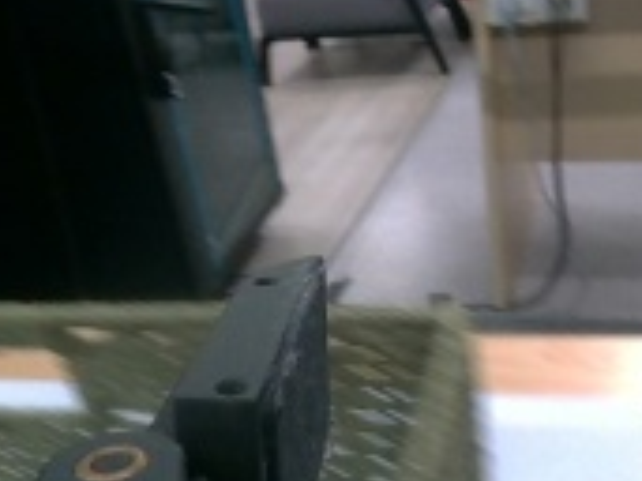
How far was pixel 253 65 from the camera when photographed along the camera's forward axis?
210.2cm

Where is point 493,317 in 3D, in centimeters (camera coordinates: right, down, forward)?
(36.3, 16.1, 167.4)

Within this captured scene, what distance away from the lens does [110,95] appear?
4.978 ft

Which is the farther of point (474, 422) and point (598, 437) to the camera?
point (598, 437)

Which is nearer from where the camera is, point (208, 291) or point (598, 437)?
point (598, 437)

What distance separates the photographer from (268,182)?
2227 millimetres

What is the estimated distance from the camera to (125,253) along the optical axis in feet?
5.334

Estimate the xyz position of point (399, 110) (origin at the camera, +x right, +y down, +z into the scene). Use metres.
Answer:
(0.292, -0.465, 2.958)

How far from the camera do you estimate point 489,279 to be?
1791 mm

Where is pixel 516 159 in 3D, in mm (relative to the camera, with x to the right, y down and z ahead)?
(372, -153, 1524)

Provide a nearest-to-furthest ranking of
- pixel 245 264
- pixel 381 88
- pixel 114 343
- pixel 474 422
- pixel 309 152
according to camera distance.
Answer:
pixel 474 422, pixel 114 343, pixel 245 264, pixel 309 152, pixel 381 88

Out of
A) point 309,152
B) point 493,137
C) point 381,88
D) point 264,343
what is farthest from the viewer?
point 381,88

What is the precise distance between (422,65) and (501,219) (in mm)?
1962

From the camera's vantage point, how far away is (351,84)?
3365 mm

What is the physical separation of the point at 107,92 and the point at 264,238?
76.0cm

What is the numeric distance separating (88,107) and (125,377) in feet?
4.160

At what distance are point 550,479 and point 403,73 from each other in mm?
3163

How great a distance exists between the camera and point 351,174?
249.6cm

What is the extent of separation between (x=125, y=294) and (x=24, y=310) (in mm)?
1384

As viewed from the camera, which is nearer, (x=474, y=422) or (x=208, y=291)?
(x=474, y=422)

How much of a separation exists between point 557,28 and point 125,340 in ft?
4.118

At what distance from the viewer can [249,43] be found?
2.076m

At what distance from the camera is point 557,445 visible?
35.0 cm
